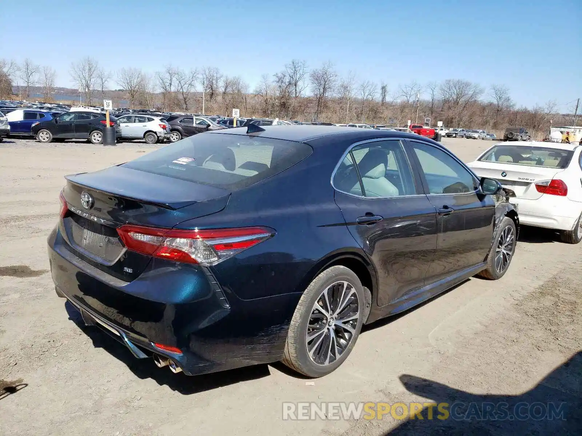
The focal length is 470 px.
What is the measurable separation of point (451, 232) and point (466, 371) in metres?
1.30

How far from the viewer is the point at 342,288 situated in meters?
3.23

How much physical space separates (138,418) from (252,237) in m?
1.25

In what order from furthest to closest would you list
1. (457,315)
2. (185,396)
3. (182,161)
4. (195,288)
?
(457,315)
(182,161)
(185,396)
(195,288)

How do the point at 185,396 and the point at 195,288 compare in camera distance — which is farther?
the point at 185,396

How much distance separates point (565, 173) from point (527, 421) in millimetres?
5513

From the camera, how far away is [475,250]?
4.80 metres

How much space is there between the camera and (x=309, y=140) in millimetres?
3459

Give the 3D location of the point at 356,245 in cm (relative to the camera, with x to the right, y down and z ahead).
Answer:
(45, 19, 322)

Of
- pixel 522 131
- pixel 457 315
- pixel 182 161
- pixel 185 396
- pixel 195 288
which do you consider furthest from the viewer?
pixel 522 131

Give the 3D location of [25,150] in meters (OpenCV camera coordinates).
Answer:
(-10.25, -2.62, 18.06)

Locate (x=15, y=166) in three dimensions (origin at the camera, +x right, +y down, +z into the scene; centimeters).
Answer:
(-758, -141, 1288)

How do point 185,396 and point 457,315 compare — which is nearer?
point 185,396

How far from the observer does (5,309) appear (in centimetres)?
396

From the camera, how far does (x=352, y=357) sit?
360 centimetres

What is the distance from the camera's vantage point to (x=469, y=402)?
310 cm

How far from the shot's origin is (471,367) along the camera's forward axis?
11.6 ft

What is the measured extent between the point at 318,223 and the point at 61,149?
19513mm

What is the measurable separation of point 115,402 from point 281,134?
2213 mm

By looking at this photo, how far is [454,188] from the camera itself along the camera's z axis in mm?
4555

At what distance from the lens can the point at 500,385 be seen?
10.9 feet

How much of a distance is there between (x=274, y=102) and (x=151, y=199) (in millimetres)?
78125

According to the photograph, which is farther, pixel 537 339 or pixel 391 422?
pixel 537 339
